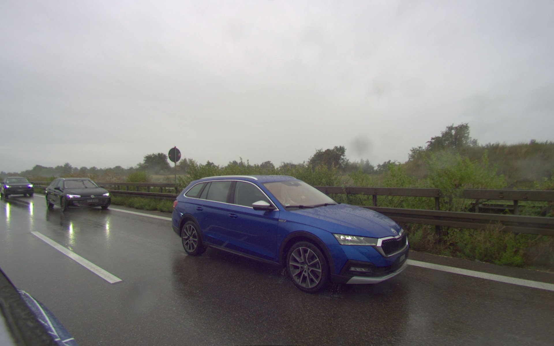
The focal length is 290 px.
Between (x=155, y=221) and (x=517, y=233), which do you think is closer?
(x=517, y=233)

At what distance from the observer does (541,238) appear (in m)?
5.63

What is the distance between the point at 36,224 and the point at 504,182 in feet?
43.0

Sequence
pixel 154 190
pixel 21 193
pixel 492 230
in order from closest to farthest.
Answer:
pixel 492 230 < pixel 154 190 < pixel 21 193

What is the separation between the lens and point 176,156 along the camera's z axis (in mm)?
15125

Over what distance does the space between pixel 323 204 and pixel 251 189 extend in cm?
120

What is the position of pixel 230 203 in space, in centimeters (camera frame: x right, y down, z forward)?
(-77, 56, 527)

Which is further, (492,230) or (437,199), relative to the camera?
(437,199)

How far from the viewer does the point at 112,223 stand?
9.40 m

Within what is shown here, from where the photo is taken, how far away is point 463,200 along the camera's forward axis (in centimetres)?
585

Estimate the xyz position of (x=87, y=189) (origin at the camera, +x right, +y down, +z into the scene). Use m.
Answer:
(-8.47, 0.80, 13.19)

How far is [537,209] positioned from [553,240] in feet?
6.57

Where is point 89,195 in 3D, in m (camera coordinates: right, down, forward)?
(-8.41, 1.07, 13.25)

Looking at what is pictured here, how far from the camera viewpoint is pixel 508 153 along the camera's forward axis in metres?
28.9

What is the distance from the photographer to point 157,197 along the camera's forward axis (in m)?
13.5

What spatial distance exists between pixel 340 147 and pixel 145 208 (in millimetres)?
70736

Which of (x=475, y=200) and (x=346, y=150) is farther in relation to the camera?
(x=346, y=150)

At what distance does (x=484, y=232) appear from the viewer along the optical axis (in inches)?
246

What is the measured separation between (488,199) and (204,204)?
5451 millimetres

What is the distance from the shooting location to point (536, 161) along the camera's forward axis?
26.5m

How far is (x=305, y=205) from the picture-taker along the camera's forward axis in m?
4.34

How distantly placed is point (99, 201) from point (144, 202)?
6.85 ft

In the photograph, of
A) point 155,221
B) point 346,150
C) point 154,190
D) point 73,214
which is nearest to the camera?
point 155,221
